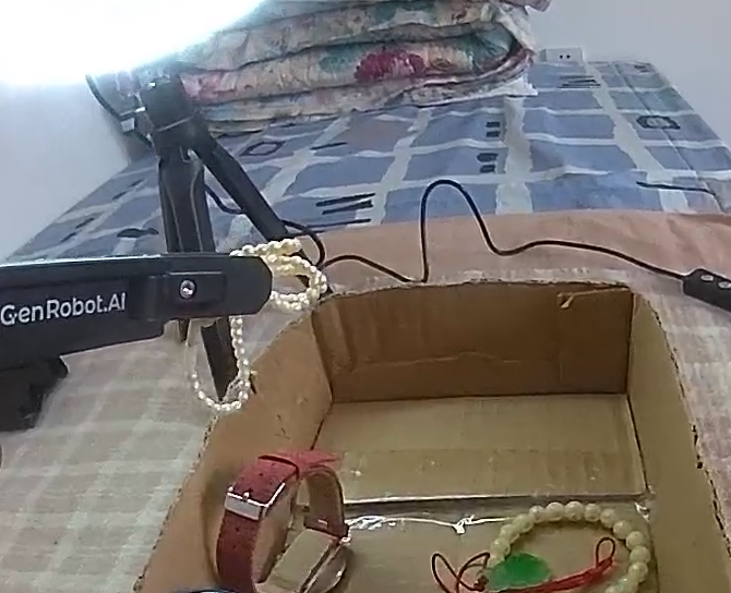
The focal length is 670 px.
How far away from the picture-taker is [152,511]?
1.039 feet

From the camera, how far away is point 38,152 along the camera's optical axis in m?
1.027

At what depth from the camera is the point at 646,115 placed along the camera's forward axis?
938mm

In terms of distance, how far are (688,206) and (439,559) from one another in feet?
1.517

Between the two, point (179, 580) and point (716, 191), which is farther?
point (716, 191)

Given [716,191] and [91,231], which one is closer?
[716,191]

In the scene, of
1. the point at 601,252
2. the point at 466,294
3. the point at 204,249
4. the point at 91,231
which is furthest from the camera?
the point at 91,231

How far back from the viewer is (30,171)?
1.007 meters

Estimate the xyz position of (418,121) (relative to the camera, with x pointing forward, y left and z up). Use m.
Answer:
(1.015, -0.072, 0.273)

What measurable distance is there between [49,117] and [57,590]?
978 millimetres

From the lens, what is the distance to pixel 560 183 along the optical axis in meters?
0.662

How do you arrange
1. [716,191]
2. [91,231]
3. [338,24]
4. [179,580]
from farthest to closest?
[338,24], [91,231], [716,191], [179,580]

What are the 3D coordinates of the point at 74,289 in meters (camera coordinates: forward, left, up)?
(0.120, 0.055, 0.004)

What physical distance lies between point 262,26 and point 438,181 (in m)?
0.581

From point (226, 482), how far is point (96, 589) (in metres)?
0.098

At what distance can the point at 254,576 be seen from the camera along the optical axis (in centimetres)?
22.0

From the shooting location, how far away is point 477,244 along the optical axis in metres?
0.517

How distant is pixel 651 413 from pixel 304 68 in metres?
1.008

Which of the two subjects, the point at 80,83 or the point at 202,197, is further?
the point at 80,83

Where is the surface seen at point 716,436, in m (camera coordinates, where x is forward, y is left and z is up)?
(0.281, -0.165, -0.060)

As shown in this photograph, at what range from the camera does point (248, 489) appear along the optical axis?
0.226 m

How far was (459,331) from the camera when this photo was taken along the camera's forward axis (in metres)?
0.328

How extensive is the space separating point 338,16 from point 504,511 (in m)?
1.003
